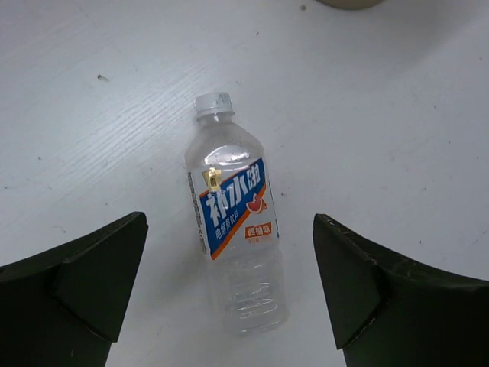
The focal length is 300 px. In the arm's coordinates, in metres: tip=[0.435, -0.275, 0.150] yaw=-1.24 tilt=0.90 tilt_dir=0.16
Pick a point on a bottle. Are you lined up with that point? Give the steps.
Bottle: at (225, 160)
Going straight down, the gripper lands at: (211, 208)
Error right in the image ≈ 0.010 m
Error up in the image ≈ 0.035 m
Image right, in the arm's axes = (cos(yaw), sin(yaw)) = (cos(-1.24), sin(-1.24)) = (0.325, -0.946)
Image up, in the arm's axes = (-sin(yaw), cos(yaw)) = (0.946, 0.325)
Move = error right × image right + error up × image up = 0.010 × (0.325, -0.946) + 0.035 × (0.946, 0.325) = (0.036, 0.002) m
New position = tip + move = (0.435, -0.275) + (0.036, 0.002) = (0.471, -0.273) m
Distance to move = √(0.036² + 0.002²) = 0.036 m
Lined up (within 0.02 m)? 0.036 ≥ 0.02, so no
